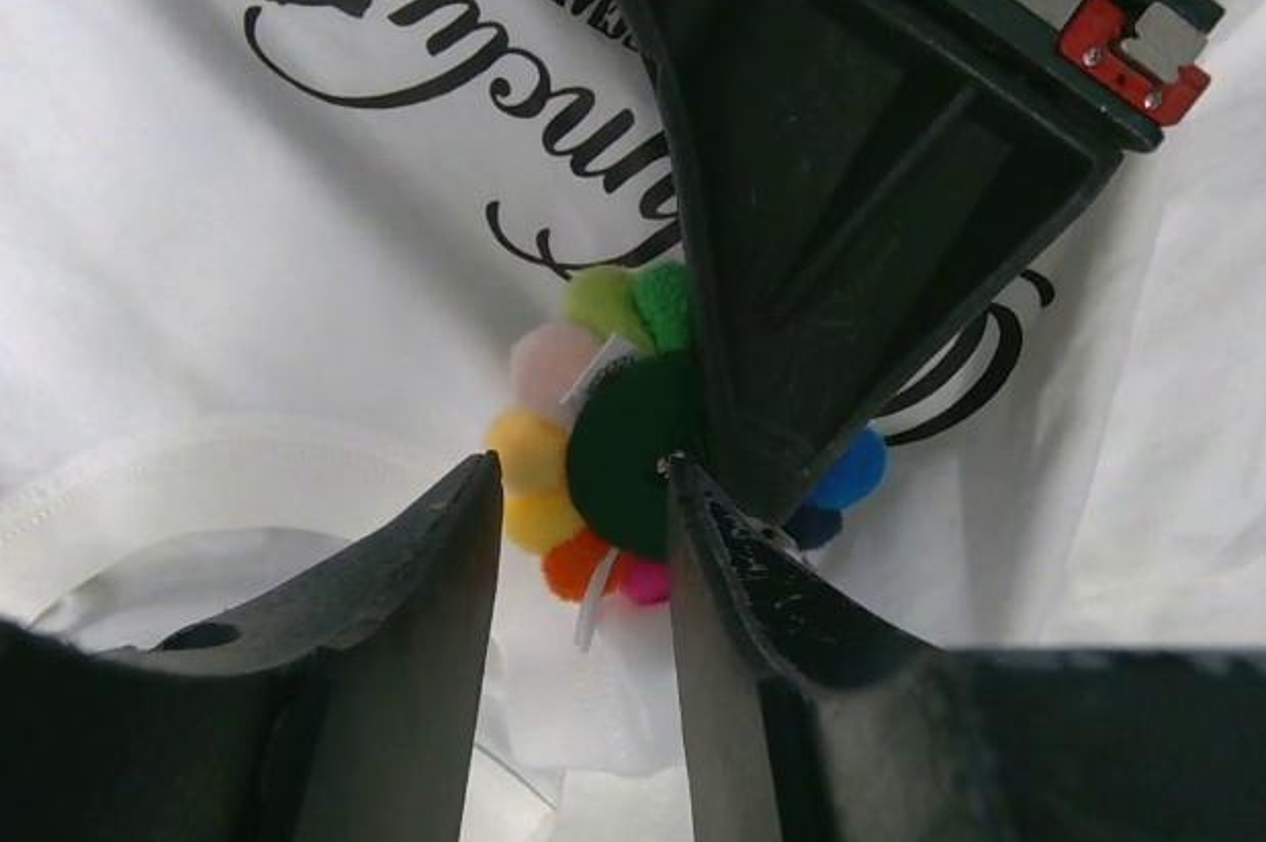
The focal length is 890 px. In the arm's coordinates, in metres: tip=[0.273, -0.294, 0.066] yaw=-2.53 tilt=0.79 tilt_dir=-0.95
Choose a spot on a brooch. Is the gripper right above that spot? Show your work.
Brooch: pixel (633, 454)
Going straight down, the gripper lands at: (585, 469)
Offset right in the image ≈ 0.008 m
Offset up in the image ≈ 0.003 m
Image right, in the arm's axes = (cos(yaw), sin(yaw)) = (cos(-2.53), sin(-2.53)) = (-0.819, -0.574)
Image up, in the arm's axes = (-sin(yaw), cos(yaw)) = (0.574, -0.819)
Move = offset right × image right + offset up × image up = 0.008 × (-0.819, -0.574) + 0.003 × (0.574, -0.819) = (-0.005, -0.007) m
Goal = tip + move = (0.273, -0.294) + (-0.005, -0.007) = (0.268, -0.301) m
Length of the move = √((-0.005)² + (-0.007)²) = 0.009 m
Lined up (within 0.02 m)? 0.009 < 0.02, so yes
